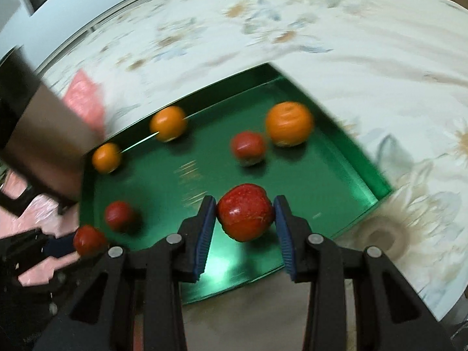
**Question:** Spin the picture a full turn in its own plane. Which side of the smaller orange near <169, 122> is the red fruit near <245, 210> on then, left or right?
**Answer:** Right

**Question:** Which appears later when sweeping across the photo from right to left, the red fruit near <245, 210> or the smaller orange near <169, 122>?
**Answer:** The smaller orange

